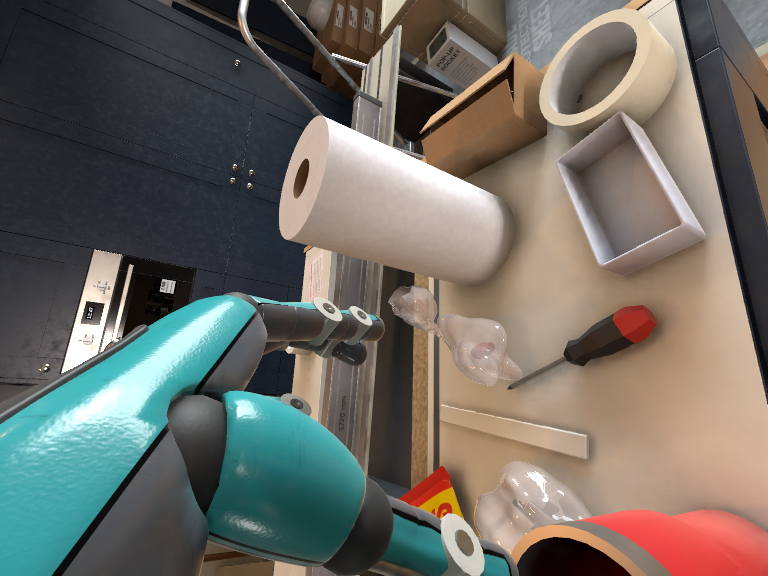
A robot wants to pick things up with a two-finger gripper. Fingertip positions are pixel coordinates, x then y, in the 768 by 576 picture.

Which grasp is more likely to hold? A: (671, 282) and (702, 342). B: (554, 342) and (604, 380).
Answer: B

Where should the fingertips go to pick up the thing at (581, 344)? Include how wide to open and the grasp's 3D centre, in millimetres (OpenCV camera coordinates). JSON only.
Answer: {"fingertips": [[587, 310], [615, 378]], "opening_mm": 67, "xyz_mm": [201, 51, 355]}

